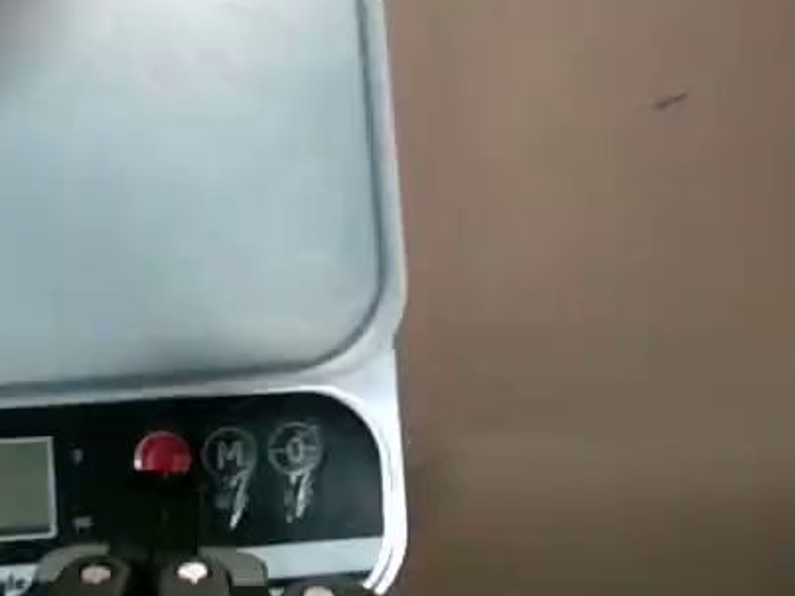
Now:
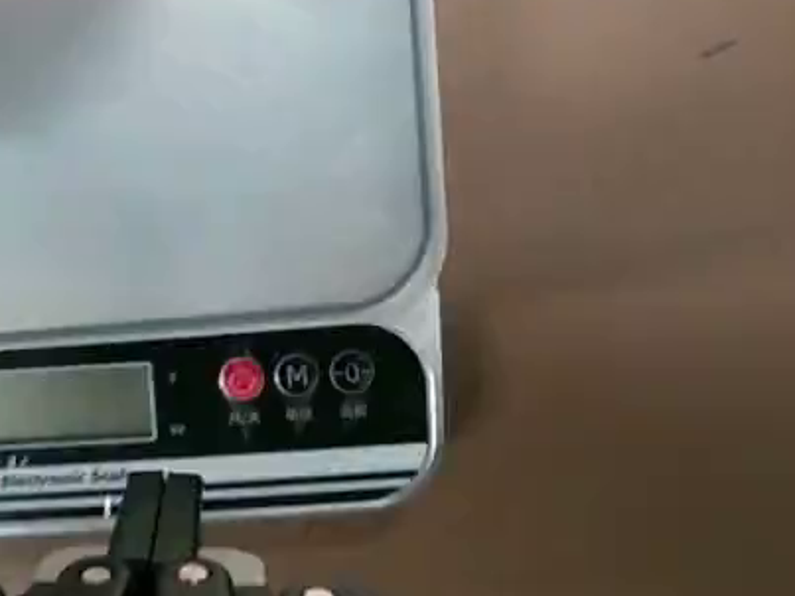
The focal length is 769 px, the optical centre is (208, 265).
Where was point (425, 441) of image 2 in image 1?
[380, 536]
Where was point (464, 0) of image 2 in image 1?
[412, 35]
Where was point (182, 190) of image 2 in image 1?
[93, 222]
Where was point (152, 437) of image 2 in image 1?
[51, 532]
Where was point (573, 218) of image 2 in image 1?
[535, 274]
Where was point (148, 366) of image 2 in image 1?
[48, 440]
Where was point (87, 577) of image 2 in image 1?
on the gripper
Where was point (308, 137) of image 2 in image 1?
[245, 163]
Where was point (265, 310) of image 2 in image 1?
[191, 371]
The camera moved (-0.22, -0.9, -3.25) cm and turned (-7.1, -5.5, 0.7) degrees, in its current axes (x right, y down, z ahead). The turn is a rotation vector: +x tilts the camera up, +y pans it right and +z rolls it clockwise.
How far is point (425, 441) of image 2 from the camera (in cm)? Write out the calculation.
Same point in image 1: (380, 536)
Lens distortion: small
With the camera's turn undone = (380, 536) rotated by (7.1, 5.5, -0.7) degrees = (455, 436)
Shift in x = 455 − 425 = 30 px
Pixels from centre = 455 − 208 = 247 px
Depth = (focal length × move right − pixels from centre × move ahead) / shift = (769 × (-0.22) − 247 × (-3.25)) / 30 = (-169.18 − (-802.75)) / 30 = 633.57 / 30 = 21.1 cm
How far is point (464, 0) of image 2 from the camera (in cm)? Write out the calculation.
Same point in image 1: (412, 35)
Lens distortion: small
With the camera's turn undone = (412, 35) rotated by (7.1, 5.5, -0.7) degrees = (502, -86)
Shift in y = -86 − 0 = -86 px
Pixels from centre = -86 − 265 = -351 px
Depth = (focal length × move down − pixels from centre × move ahead) / shift = (769 × (-0.9) − (-351) × (-3.25)) / (-86) = (-692.1 − 1140.75) / (-86) = -1832.85 / (-86) = 21.3 cm
